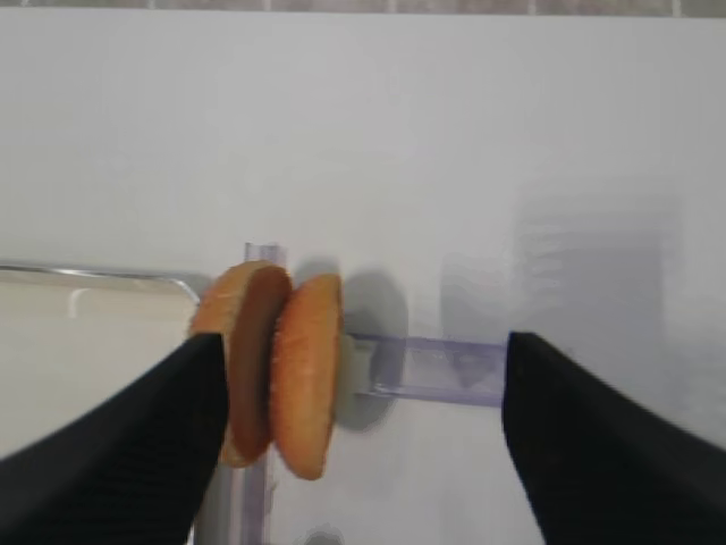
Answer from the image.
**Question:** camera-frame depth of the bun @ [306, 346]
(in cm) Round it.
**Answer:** 23 centimeters

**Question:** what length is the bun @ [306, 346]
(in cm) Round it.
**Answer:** 8 centimeters

